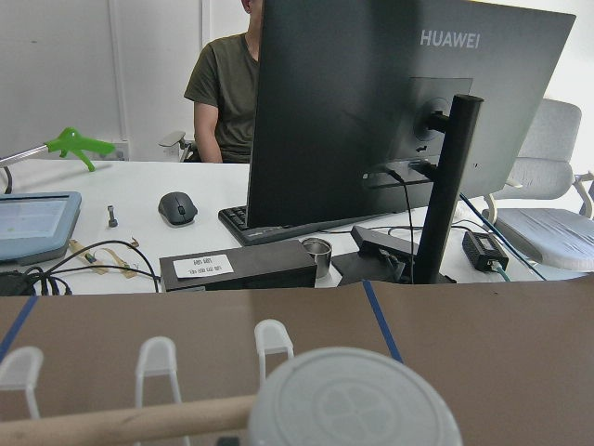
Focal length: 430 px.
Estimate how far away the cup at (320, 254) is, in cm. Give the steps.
Physical span ≈ 6.4 cm
Edges: (313, 238), (328, 271)
Span in pixels = √((328 − 313)² + (271 − 238)²) = 36 px
Depth = focal length × physical span / span in pixels = 430 × 6.4 / 36 = 76.4 cm
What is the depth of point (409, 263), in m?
0.746
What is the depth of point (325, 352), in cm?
16.3
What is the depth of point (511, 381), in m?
0.440
